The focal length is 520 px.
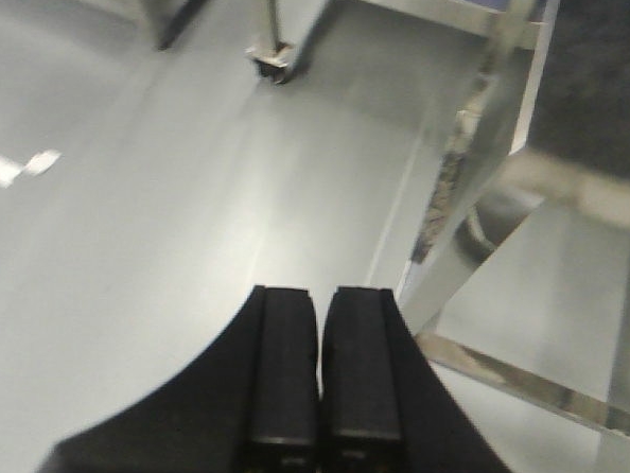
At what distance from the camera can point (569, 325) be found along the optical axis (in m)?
1.062

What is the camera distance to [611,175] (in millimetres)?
313

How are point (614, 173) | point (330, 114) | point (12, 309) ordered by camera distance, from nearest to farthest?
point (614, 173) → point (12, 309) → point (330, 114)

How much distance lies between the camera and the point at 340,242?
1063mm

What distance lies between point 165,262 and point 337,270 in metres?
0.337

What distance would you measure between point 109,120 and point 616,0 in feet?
3.443

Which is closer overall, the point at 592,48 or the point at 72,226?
the point at 592,48

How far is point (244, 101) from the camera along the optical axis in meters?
1.203

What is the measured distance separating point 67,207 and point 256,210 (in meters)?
0.395

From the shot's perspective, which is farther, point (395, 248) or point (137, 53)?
point (137, 53)

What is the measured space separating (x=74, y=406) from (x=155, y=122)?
0.622 m

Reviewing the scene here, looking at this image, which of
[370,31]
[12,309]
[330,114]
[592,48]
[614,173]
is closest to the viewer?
[614,173]

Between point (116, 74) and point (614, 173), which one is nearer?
point (614, 173)

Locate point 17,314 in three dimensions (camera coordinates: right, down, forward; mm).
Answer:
(-582, 152, 1036)

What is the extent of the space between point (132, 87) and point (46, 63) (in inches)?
9.15

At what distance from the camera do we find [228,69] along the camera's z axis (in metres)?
1.242

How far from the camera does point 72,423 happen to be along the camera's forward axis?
2.976 ft

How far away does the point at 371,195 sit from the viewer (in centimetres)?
112.8

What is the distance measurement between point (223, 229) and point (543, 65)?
789 mm

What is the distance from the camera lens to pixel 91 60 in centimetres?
127.5

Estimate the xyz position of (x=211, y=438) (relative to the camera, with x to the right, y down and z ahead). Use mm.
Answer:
(-14, 28, 74)

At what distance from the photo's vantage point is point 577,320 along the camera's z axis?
1.067 meters

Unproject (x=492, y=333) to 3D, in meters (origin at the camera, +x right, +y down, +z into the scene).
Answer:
(0.346, 0.188, 1.049)
